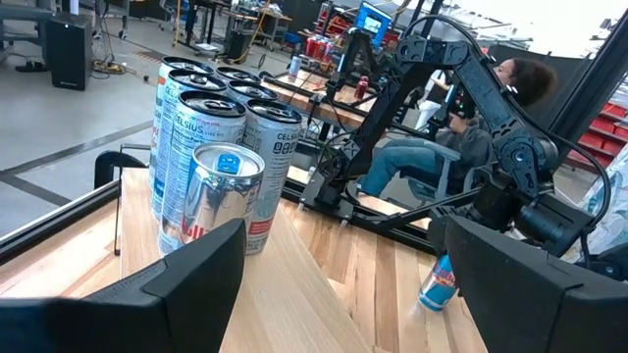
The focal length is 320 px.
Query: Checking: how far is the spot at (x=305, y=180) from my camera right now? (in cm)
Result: ~87 cm
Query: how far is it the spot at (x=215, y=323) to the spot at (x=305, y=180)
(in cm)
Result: ~79 cm
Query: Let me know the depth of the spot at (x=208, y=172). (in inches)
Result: ~8 in
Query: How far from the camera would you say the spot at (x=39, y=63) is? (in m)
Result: ~3.19 m
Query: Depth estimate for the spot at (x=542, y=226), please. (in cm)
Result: ~41 cm
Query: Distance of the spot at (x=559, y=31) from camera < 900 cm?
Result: yes
